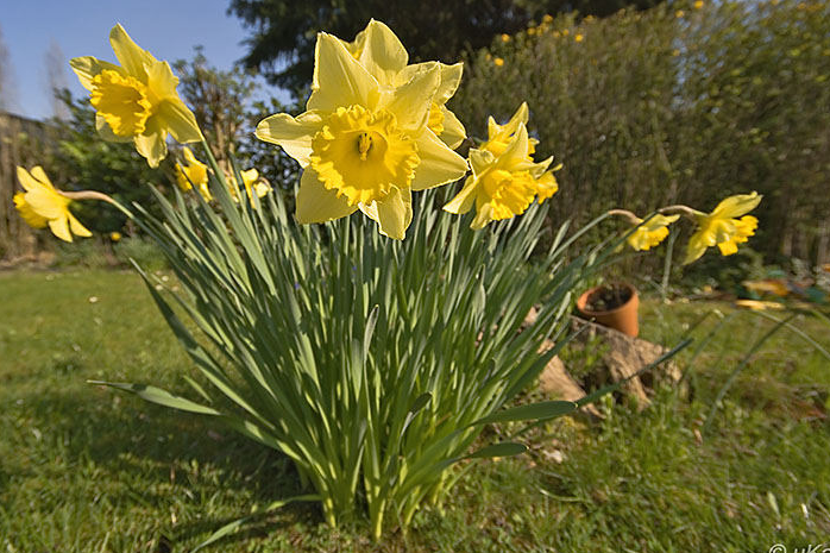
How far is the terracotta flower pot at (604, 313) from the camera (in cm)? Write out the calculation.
Edges: (576, 310), (639, 310)
Physical span: about 8.1 cm
Span in pixels = 639 - 576 = 63 px
Focal length: about 790 px
Depth = focal length * physical span / span in pixels = 790 * 8.1 / 63 = 101.6 cm
